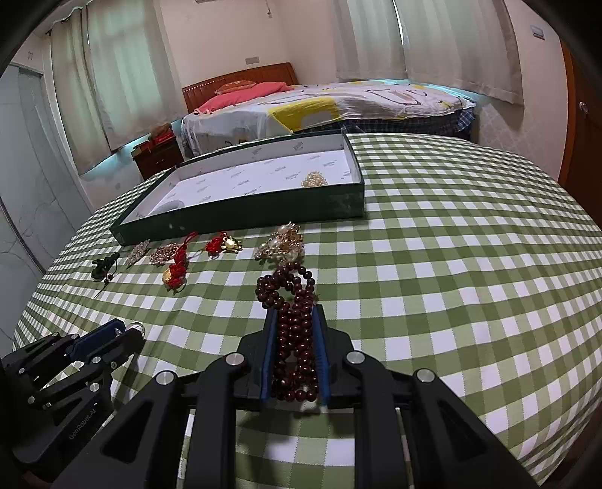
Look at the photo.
- Find the distance between the spot at pixel (199, 223) and the camera.
- 222 millimeters.
- Depth check: is the spot at pixel (320, 234) in front of the spot at pixel (373, 260) from the camera's point of view?
- No.
- how far behind the spot at pixel (284, 451), depth-wise, is the spot at pixel (209, 105)?
- 1621 millimeters.
- distance the spot at pixel (199, 223) and the spot at pixel (320, 234)
- 123 millimeters.
- How much distance lies between the spot at pixel (284, 451) and the spot at pixel (373, 260), point to point?
- 135 millimeters.
- What is the depth value of the spot at pixel (268, 196)?
- 192 millimeters.
- Find the depth of the spot at pixel (254, 195).
- 193 millimeters.
- how far is the spot at pixel (268, 196) from the spot at pixel (209, 105) in real life
- 2177 millimeters.
